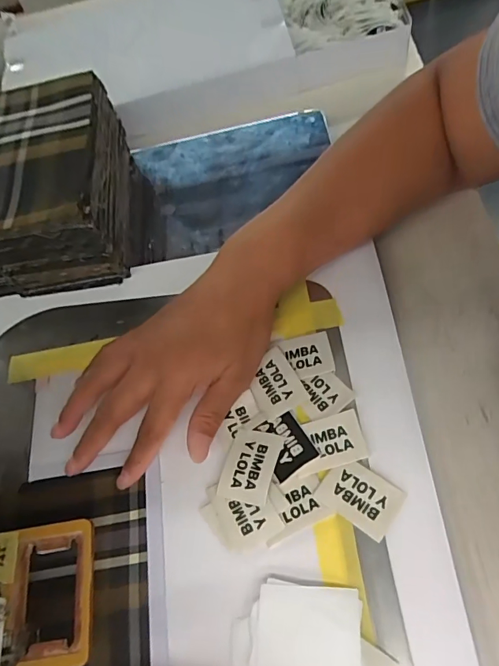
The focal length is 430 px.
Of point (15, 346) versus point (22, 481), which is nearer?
point (22, 481)

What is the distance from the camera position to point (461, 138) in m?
0.342

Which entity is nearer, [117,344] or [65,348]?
[117,344]

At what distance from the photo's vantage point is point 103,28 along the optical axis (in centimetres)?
67.7

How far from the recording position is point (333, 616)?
22.7cm

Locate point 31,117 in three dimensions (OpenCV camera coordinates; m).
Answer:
(-0.170, -0.166, 0.377)

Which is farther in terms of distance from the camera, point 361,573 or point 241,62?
point 241,62

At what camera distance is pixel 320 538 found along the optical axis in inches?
9.97

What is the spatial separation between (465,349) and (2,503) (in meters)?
0.357

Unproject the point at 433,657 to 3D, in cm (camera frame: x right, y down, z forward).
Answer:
(10.3, 18.2, 21.7)

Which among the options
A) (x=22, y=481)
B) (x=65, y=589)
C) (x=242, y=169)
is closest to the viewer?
(x=65, y=589)

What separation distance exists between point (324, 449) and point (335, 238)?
0.508 ft

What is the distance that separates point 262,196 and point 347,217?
0.354ft

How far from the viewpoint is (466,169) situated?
357mm

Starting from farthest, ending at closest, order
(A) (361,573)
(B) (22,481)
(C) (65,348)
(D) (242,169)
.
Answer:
(D) (242,169)
(C) (65,348)
(B) (22,481)
(A) (361,573)

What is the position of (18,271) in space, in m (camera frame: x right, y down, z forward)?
(-0.180, -0.046, 0.361)

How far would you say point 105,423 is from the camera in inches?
11.39

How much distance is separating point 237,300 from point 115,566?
192 mm

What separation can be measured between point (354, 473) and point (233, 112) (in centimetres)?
40.2

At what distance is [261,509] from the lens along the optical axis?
264 millimetres

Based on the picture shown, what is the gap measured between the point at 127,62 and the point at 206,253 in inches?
19.48

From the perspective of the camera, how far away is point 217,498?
27.6cm

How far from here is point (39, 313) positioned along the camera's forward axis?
38.8 cm
